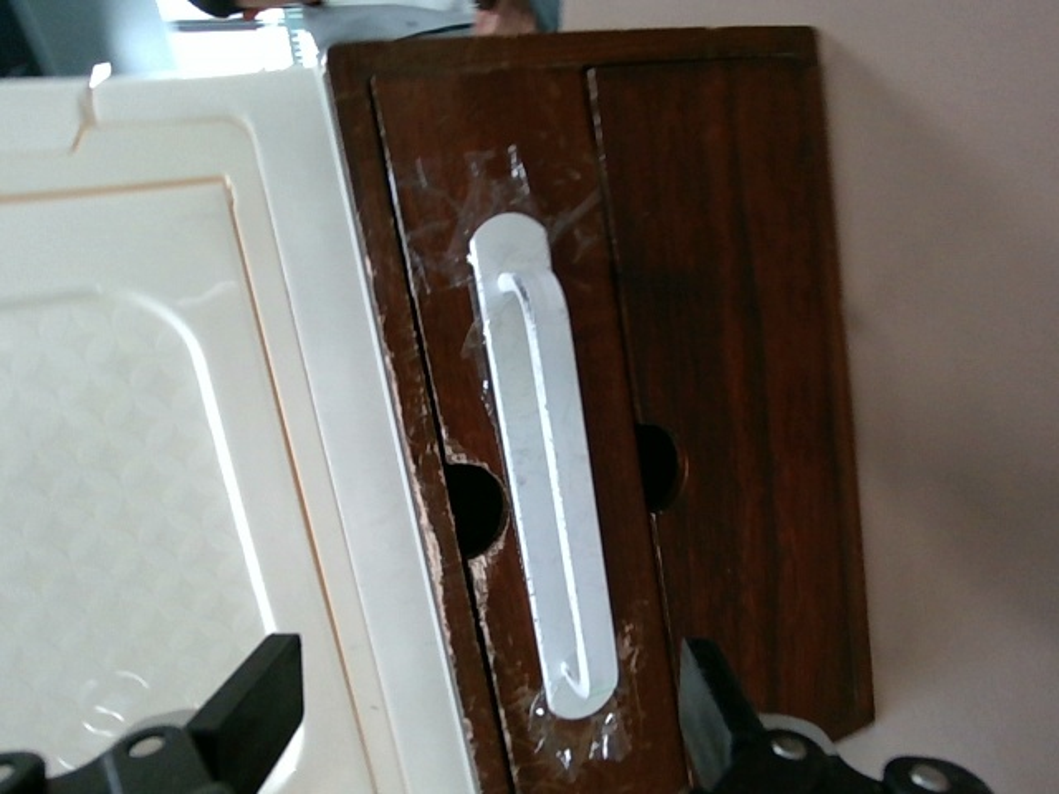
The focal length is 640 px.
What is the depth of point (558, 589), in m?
0.258
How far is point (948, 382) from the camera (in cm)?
25.8
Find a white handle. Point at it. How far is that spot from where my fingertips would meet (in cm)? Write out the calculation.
Where the fingertips would meet: at (486, 612), depth ≈ 16.3 cm
White handle: at (520, 293), depth ≈ 22.6 cm
Ahead = object depth − fingertip depth = 22.6 − 16.3 = 6.3 cm
Right of the fingertips ≈ 0.7 cm
Down from the fingertips ≈ -9.2 cm
Straight-line distance = √(ahead² + right² + down²) = √(6.3² + 0.7² + (-9.2)²) = 11.2 cm
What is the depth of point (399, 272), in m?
0.234
